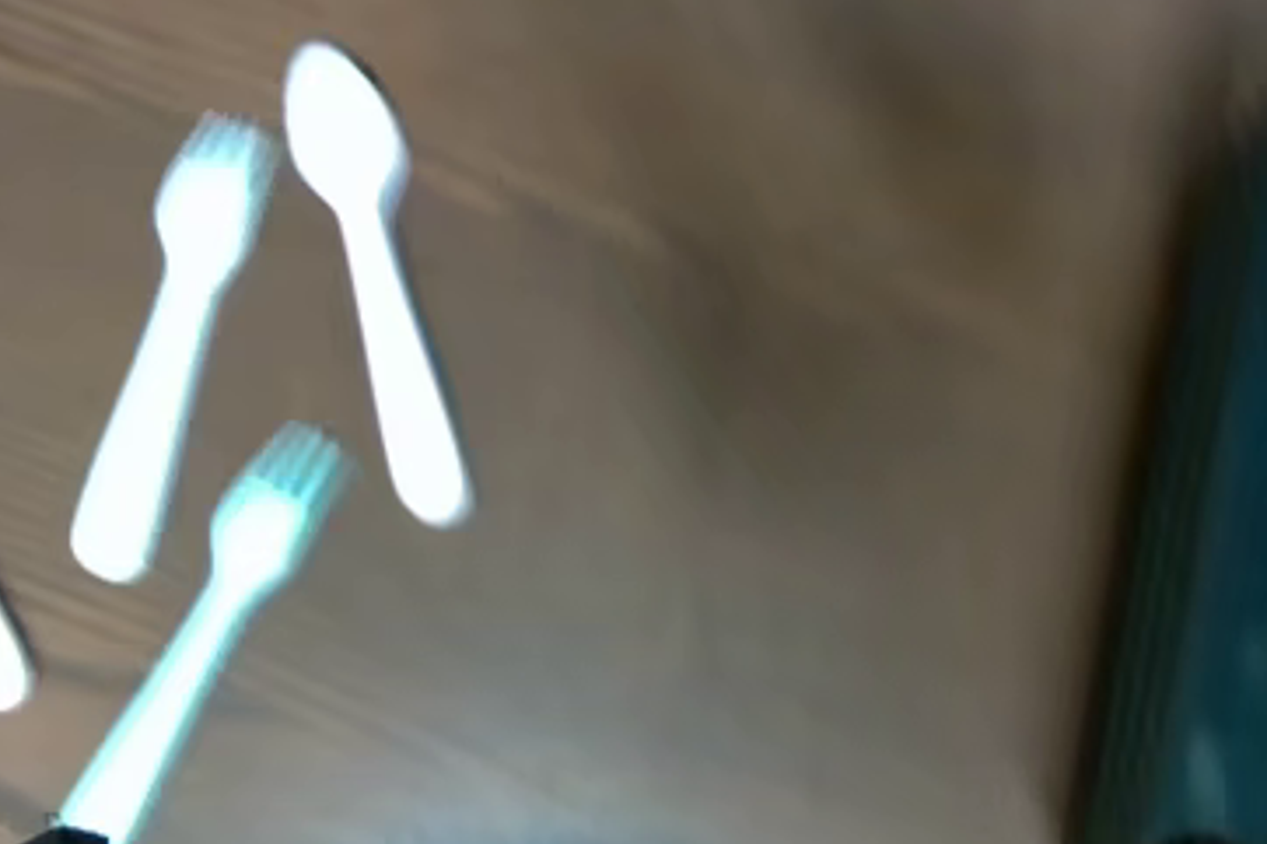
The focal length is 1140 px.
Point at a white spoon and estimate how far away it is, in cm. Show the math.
Pixel: (348, 152)
Edge pixels: (314, 42), (461, 517)
Apparent size = √((461 − 314)² + (517 − 42)²) = 497 px
True size ≈ 17.5 cm
Distance from the camera = focal length × true size ÷ apparent size = 1140 × 17.5 ÷ 497 = 40.1 cm
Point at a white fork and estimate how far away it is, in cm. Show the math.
Pixel: (215, 187)
Edge pixels: (91, 571), (237, 121)
Apparent size = √((237 − 91)² + (571 − 121)²) = 473 px
True size ≈ 16.0 cm
Distance from the camera = focal length × true size ÷ apparent size = 1140 × 16.0 ÷ 473 = 38.6 cm
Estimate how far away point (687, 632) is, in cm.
36.3
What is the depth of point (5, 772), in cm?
36.3
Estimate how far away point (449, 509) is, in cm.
37.0
